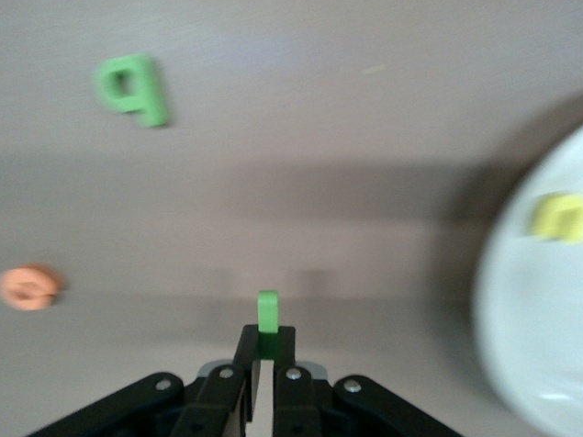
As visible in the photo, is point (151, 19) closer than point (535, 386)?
Yes

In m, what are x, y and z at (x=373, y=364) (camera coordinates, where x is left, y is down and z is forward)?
(-0.049, 0.086, 0.210)

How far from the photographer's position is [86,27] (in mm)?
164

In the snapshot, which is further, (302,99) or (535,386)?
(535,386)

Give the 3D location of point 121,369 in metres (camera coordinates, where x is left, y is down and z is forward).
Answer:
(0.104, 0.093, 0.216)

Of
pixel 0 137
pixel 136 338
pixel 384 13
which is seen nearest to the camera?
pixel 384 13

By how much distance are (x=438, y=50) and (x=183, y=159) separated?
5.21 inches

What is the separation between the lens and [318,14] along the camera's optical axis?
15.9 centimetres

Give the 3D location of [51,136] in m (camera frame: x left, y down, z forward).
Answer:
(0.121, -0.041, 0.178)

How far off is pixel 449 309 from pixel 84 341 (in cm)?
21.4

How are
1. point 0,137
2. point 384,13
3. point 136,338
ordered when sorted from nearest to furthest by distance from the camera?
point 384,13
point 0,137
point 136,338

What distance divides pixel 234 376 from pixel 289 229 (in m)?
0.09

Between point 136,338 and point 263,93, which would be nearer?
point 263,93

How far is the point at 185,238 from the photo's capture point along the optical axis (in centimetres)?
19.1

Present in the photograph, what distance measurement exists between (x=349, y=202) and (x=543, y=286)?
0.373ft

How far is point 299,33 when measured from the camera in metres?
0.16

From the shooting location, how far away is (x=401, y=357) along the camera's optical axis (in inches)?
8.18

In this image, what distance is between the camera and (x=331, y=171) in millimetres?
179

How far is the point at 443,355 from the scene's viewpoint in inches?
8.13

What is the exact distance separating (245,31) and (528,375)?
0.23 meters

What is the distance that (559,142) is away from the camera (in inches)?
6.72

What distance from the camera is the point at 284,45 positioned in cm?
16.3

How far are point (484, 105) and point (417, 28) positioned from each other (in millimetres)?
48
